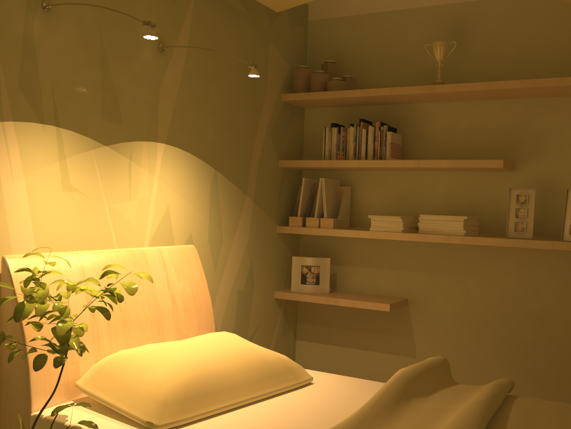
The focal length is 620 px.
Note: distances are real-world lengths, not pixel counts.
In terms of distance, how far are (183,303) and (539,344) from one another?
6.32ft

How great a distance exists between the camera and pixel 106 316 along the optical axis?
1872 millimetres

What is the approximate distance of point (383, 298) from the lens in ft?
12.0

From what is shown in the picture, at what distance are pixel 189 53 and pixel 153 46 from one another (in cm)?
25

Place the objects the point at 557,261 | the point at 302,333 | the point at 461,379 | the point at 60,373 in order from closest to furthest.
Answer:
1. the point at 60,373
2. the point at 557,261
3. the point at 461,379
4. the point at 302,333

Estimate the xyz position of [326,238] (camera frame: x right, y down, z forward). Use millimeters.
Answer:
(261, 150, 3969)

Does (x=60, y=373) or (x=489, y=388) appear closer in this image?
(x=60, y=373)

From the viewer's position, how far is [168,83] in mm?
2919

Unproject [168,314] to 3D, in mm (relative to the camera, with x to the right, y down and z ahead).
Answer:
(-504, 431, 2713)

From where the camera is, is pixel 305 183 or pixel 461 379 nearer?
pixel 461 379

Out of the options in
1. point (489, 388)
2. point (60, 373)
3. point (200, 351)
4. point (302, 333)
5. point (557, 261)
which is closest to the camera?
point (60, 373)

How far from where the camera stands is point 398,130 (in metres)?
3.73

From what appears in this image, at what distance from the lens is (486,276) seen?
346 centimetres

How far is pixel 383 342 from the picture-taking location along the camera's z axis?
3.77 metres

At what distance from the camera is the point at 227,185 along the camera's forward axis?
335cm

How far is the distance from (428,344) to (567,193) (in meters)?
1.17

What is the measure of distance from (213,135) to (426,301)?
1.57 m

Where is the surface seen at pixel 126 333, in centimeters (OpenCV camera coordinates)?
(-63, 47, 248)

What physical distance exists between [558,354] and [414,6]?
7.02 feet

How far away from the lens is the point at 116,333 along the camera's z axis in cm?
244

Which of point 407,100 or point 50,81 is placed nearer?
point 50,81

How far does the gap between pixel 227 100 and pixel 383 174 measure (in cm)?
107

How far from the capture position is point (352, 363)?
3871 mm
